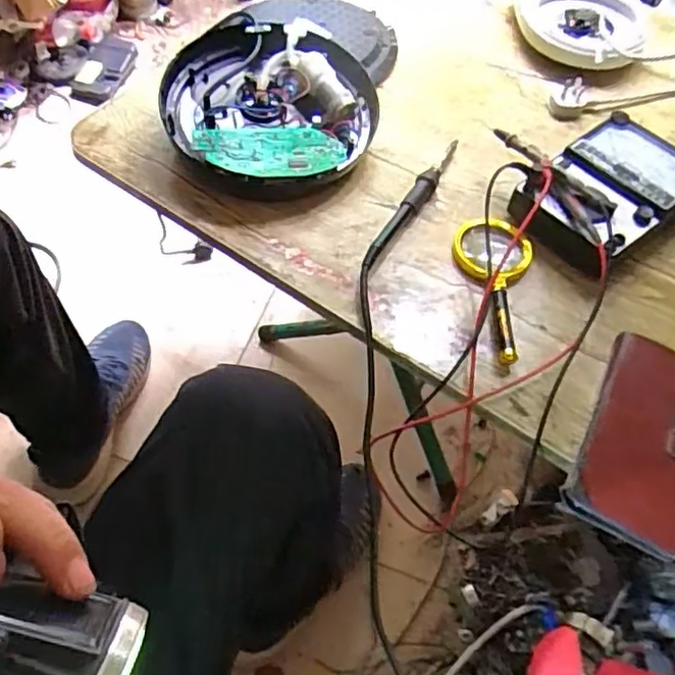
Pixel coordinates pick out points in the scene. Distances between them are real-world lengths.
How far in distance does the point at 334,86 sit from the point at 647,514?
0.47m

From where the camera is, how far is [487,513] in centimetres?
96.7

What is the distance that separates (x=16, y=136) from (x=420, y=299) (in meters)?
1.15

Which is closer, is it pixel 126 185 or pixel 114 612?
pixel 114 612

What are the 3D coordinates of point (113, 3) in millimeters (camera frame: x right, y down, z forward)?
(-526, -786, 1405)

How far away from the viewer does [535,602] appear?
0.80 meters

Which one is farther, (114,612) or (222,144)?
(222,144)

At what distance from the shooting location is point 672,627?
866 millimetres

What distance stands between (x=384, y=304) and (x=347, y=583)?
480 mm

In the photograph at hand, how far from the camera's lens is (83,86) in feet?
4.43

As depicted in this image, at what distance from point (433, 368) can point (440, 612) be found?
0.50 meters

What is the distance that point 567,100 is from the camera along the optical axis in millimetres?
720

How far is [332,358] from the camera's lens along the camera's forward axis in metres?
1.04

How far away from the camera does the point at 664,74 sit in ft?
2.42

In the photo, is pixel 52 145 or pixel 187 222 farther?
pixel 52 145

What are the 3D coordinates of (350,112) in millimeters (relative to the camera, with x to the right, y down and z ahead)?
(12, -229, 634)

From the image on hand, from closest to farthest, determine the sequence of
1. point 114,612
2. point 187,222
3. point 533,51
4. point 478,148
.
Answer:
1. point 114,612
2. point 187,222
3. point 478,148
4. point 533,51

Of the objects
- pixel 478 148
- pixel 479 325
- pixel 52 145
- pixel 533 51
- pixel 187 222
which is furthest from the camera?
pixel 52 145

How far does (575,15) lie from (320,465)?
25.88 inches

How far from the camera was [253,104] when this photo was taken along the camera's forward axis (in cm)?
65.5

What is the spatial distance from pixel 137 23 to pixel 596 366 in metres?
1.41

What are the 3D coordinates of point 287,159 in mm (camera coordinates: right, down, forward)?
(-49, -171, 595)

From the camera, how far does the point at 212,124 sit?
2.025ft
